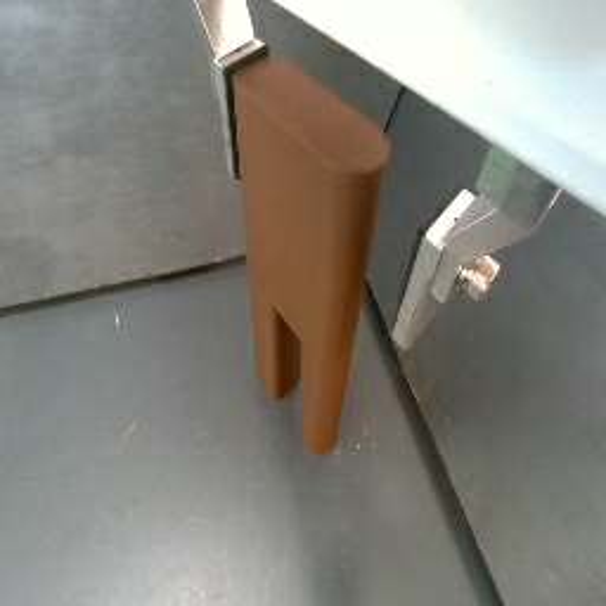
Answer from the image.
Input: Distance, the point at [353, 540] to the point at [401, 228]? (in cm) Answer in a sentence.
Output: distance from the point at [353, 540] to the point at [401, 228] is roughly 16.1 centimeters
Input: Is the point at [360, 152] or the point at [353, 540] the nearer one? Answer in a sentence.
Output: In this photo, of the point at [360, 152] and the point at [353, 540], the one closer to the camera is the point at [360, 152].
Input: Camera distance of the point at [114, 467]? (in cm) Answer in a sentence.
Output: The point at [114, 467] appears at a camera distance of 21.5 centimeters.
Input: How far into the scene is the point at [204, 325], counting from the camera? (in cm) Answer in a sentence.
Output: The camera's distance to the point at [204, 325] comes out to 26.8 centimeters.
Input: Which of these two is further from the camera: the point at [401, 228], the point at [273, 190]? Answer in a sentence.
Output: Depth comparison of the point at [401, 228] and the point at [273, 190]: the farther is the point at [401, 228].
